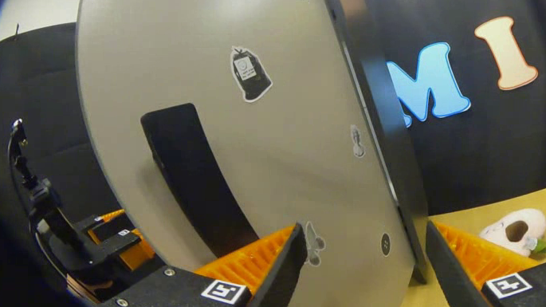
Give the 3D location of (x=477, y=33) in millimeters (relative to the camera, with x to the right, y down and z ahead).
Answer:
(666, -452, 562)

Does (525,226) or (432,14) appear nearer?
(525,226)

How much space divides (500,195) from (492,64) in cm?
56.0

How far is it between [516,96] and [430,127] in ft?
1.14

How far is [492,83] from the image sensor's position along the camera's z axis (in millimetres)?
577

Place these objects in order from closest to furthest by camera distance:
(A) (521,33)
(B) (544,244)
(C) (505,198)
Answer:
(B) (544,244) < (A) (521,33) < (C) (505,198)

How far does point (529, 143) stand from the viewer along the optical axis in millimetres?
537

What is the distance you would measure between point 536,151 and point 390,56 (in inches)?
26.86

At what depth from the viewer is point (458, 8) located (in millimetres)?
574

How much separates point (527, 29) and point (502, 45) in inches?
5.16

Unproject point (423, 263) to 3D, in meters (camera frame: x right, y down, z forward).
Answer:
(0.301, 0.300, 0.454)

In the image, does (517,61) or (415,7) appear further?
(415,7)

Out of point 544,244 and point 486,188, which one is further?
point 486,188

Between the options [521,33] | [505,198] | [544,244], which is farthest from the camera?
[505,198]

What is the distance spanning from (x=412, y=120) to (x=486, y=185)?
401mm

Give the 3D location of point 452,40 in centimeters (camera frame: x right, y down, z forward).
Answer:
(59.2, -43.5, 62.6)

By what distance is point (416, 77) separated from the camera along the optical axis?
73.6cm

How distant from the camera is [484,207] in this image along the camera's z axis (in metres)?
0.57

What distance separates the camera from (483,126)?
2.085 ft

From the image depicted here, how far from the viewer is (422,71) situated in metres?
0.72

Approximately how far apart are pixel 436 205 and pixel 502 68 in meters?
0.63

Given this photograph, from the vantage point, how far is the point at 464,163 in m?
0.71

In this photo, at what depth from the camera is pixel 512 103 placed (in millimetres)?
547
